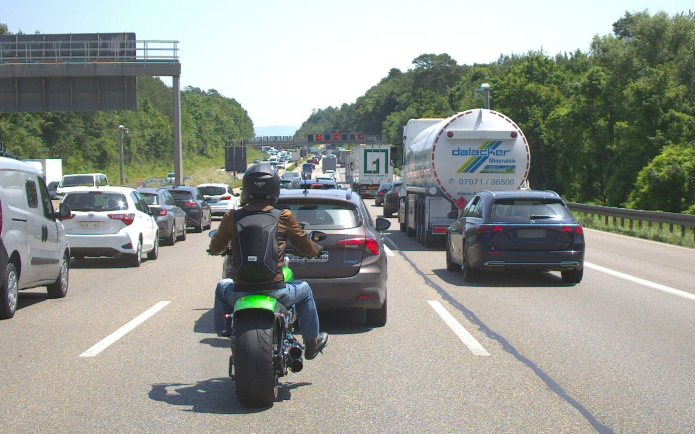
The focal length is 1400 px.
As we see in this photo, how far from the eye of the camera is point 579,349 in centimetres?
1320

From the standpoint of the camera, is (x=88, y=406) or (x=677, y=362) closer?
(x=88, y=406)

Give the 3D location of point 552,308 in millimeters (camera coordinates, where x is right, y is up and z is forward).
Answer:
(2589, -1149, 17692)

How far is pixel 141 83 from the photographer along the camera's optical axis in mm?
72939

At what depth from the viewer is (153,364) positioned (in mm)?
11908

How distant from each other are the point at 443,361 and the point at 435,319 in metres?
3.79

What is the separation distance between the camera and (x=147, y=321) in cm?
1555

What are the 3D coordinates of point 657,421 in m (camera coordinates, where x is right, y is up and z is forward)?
(2.01, -1.32, 9.09)

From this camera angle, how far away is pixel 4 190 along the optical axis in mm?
15272

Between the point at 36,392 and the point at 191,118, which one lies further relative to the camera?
the point at 191,118

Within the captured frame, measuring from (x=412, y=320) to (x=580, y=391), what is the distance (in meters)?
5.53

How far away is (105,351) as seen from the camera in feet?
42.1

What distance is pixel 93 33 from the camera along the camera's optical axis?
7272cm

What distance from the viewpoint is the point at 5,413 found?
927cm

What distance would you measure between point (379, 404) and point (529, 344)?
4157 millimetres

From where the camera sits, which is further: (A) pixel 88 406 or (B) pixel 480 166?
(B) pixel 480 166

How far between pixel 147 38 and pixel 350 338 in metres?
59.3

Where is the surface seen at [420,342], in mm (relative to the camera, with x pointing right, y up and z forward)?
(716, -1220, 13697)

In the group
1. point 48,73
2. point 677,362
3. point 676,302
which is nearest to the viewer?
point 677,362

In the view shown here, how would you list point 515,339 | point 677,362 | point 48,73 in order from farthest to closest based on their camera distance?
point 48,73, point 515,339, point 677,362

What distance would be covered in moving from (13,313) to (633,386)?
25.0 feet

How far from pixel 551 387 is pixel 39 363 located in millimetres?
4381

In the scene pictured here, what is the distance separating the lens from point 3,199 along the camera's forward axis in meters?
15.3
